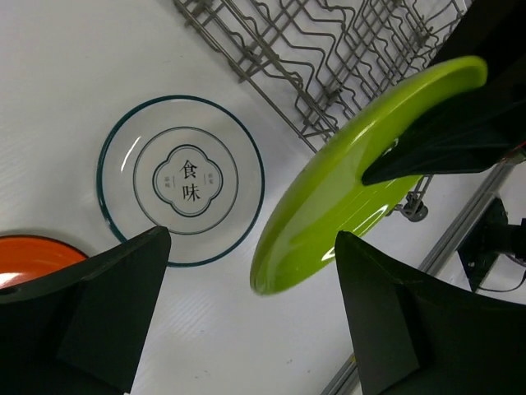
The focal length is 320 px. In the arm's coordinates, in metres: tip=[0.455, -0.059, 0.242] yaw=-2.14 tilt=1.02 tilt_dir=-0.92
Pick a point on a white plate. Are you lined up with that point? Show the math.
White plate: at (182, 176)
Going straight down, the gripper lands at: (157, 223)
Gap right in the image ≈ 0.025 m
Gap up in the image ≈ 0.052 m
Image right, in the arm's axes = (cos(yaw), sin(yaw)) = (cos(-2.14), sin(-2.14)) = (-0.539, -0.842)
Image up, in the arm's axes = (-sin(yaw), cos(yaw)) = (0.842, -0.539)
Move = gap right × image right + gap up × image up = 0.025 × (-0.539, -0.842) + 0.052 × (0.842, -0.539) = (0.030, -0.049) m
Goal = tip + move = (0.455, -0.059) + (0.030, -0.049) = (0.485, -0.108) m
Length of the move = √(0.030² + (-0.049)²) = 0.057 m
Lined up (within 0.02 m)? 0.057 ≥ 0.02, so no
